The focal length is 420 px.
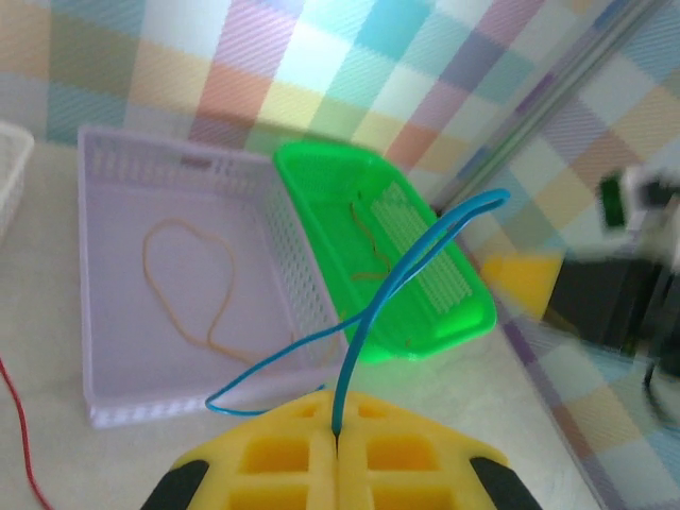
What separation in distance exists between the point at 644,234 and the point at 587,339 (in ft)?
0.307

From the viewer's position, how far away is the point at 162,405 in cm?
36.1

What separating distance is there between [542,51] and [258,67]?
1.603 feet

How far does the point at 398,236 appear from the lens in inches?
29.33

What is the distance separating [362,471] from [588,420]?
82.6 centimetres

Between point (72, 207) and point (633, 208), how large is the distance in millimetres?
557

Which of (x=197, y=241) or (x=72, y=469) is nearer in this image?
(x=72, y=469)

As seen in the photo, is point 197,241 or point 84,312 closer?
point 84,312

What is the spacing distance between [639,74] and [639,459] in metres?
0.623

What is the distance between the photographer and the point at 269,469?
0.242 feet

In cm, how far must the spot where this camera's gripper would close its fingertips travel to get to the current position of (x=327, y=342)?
39.2

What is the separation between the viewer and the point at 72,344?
401mm

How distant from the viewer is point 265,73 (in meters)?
0.581

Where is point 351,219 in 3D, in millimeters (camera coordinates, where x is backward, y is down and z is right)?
(-752, -66, 31)

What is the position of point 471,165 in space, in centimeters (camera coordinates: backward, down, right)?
(-89.7, -19.6, 29.6)

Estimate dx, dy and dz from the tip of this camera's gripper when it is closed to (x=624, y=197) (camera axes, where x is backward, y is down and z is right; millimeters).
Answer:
(-188, -76, 197)

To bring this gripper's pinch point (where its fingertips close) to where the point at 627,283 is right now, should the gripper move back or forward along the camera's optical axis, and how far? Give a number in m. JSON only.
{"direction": "forward", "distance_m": 0.131}

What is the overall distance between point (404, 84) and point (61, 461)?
0.651 m

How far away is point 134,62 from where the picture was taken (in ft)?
1.679

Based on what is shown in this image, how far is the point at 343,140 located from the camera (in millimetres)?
727

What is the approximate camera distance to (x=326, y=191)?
2.448 feet

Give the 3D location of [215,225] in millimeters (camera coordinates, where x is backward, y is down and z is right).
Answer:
(-585, -43, -166)

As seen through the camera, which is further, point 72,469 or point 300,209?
point 300,209

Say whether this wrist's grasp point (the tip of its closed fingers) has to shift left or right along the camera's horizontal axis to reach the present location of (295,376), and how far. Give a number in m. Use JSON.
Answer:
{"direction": "left", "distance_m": 0.038}

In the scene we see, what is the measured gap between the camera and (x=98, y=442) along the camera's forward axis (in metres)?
0.363

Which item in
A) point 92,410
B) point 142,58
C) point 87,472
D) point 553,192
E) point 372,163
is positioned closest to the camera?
point 92,410

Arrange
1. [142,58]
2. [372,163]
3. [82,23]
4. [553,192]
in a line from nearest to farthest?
1. [82,23]
2. [142,58]
3. [372,163]
4. [553,192]
